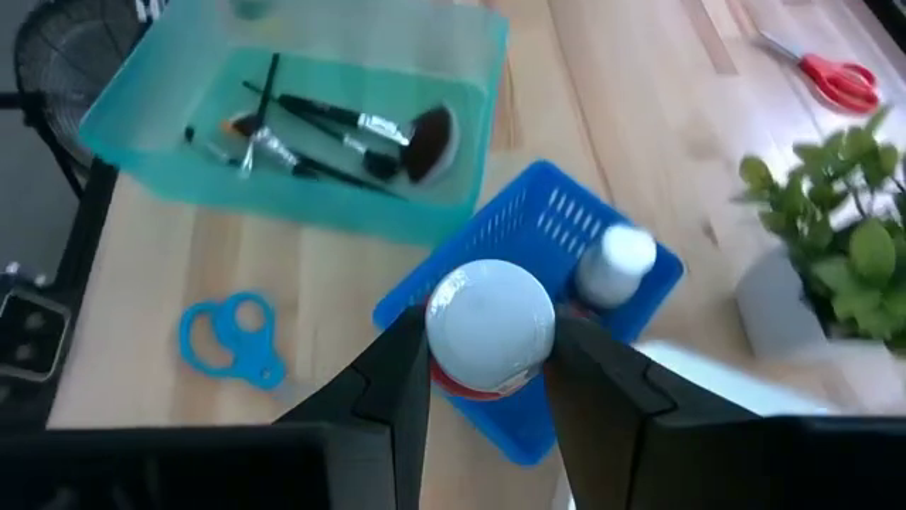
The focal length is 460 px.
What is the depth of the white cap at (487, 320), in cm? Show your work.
Actual size: about 2.5 cm
Edge pixels: (457, 270), (519, 373)
Size in the image = sqrt((519 - 457)^2 + (373 - 270)^2) = 120 px
Distance = focal length * actual size / size in the image = 460 * 2.5 / 120 = 9.6 cm
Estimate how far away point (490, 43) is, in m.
0.373
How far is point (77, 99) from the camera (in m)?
0.992
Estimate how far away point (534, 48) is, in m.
0.436
